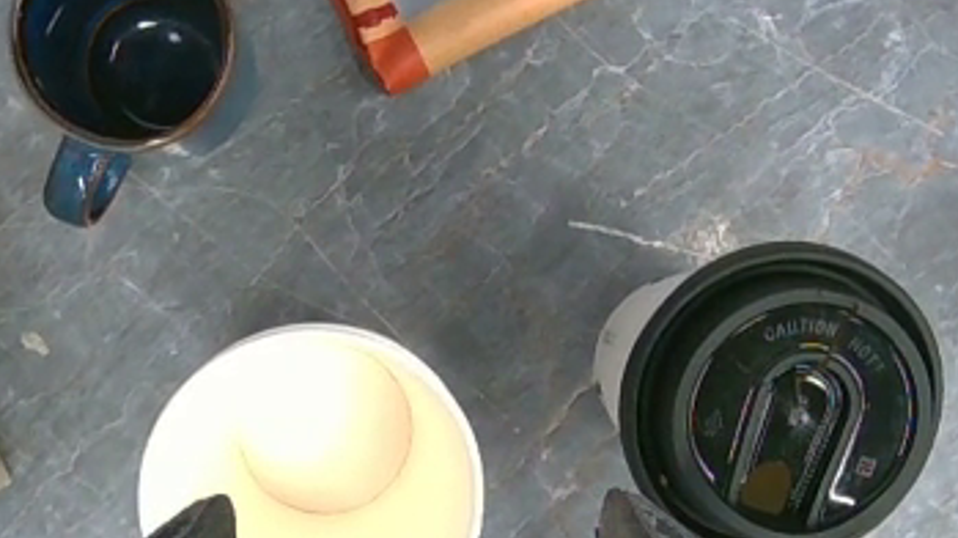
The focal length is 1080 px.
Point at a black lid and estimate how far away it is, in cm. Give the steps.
Location: (780, 399)
Endpoints: (662, 304), (905, 493)
Span in the image = sqrt((905 - 662)^2 + (493 - 304)^2) = 308 px
True span ≈ 8.3 cm
Depth = focal length * true span / span in the image = 1080 * 8.3 / 308 = 29.1 cm
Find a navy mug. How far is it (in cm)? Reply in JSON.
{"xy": [127, 50], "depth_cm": 36.9}
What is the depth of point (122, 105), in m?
0.371
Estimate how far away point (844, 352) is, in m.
0.282
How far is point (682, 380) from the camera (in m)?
0.281
